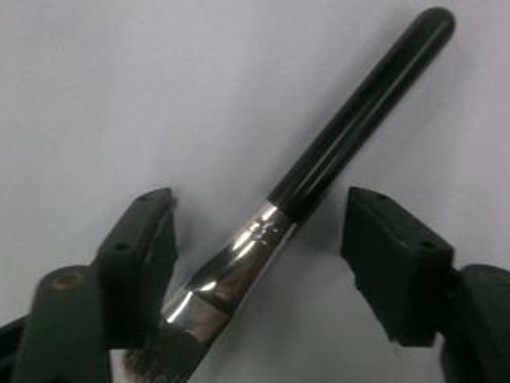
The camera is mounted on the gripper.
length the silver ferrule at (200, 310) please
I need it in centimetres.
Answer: That's around 4.1 centimetres.
